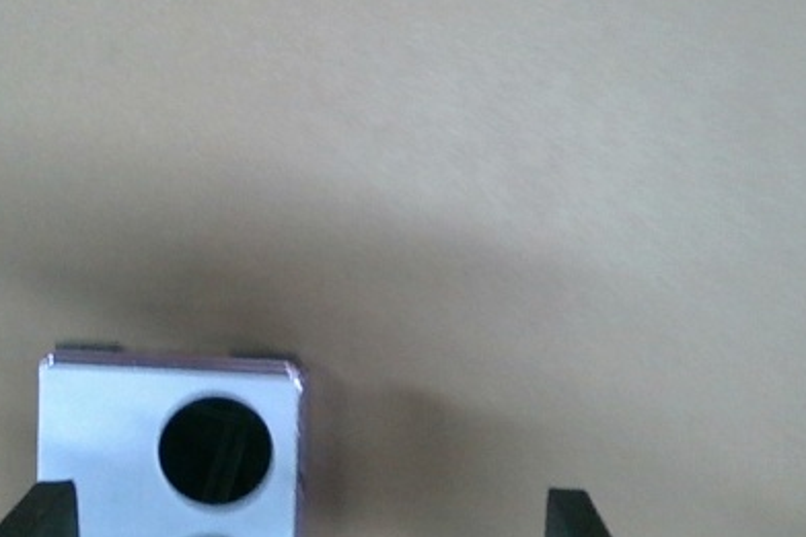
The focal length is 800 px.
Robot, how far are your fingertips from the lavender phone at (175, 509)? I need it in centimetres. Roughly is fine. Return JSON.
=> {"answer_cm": 7}
